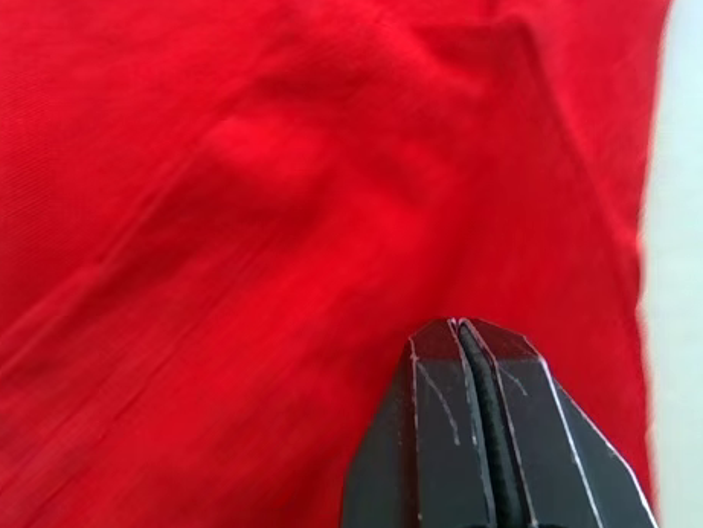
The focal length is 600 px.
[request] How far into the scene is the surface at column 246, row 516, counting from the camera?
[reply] about 3.1 inches
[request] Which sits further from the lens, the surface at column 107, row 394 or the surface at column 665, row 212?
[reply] the surface at column 665, row 212
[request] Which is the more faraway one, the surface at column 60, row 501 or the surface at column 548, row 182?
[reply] the surface at column 548, row 182
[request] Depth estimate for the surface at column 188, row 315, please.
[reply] about 3.7 inches
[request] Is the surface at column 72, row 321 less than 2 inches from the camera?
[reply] no
